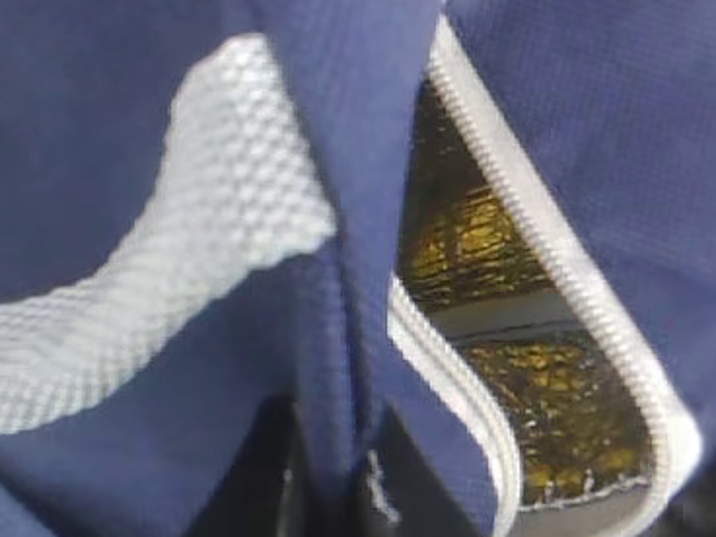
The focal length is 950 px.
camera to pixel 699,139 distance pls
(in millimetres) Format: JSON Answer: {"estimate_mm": 169}
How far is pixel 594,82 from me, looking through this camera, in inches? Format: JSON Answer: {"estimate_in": 6.7}
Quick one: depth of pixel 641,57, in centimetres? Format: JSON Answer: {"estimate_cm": 16.8}
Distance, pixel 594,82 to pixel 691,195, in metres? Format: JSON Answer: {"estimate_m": 0.026}
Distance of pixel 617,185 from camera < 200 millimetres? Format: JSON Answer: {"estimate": true}
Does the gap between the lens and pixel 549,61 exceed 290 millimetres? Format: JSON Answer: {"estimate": false}
